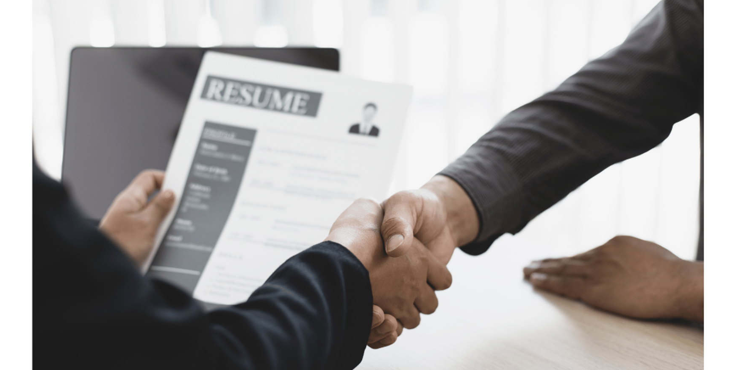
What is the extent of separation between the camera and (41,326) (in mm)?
251

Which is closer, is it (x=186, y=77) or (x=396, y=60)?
(x=186, y=77)

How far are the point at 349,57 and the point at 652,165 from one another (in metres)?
1.37

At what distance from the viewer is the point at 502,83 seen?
211 centimetres

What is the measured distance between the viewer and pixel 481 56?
2072mm

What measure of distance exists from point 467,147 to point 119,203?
5.47ft

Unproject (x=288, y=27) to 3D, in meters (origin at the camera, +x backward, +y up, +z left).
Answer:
(-1.92, 0.60, 0.31)

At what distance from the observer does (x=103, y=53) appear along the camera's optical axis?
827 mm

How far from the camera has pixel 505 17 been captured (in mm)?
2064

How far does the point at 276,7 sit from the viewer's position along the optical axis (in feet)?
6.35

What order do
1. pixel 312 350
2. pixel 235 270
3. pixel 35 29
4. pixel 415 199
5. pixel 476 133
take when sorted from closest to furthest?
pixel 312 350 < pixel 235 270 < pixel 415 199 < pixel 35 29 < pixel 476 133

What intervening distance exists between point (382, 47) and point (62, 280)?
1.87m

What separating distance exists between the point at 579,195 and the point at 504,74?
62 centimetres

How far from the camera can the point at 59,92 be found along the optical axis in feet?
5.99

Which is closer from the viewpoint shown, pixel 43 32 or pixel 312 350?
pixel 312 350

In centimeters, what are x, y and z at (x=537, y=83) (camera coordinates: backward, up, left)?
(-212, 43, -71)

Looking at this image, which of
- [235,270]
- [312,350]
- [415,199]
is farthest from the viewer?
[415,199]

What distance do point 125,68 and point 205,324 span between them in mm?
659

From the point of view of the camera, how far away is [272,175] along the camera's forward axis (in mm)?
656

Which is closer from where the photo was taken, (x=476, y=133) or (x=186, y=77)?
(x=186, y=77)

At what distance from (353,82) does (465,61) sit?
1.49 m

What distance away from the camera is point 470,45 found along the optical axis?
2.06 m

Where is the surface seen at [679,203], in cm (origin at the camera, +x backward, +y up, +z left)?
(-218, -8, -134)
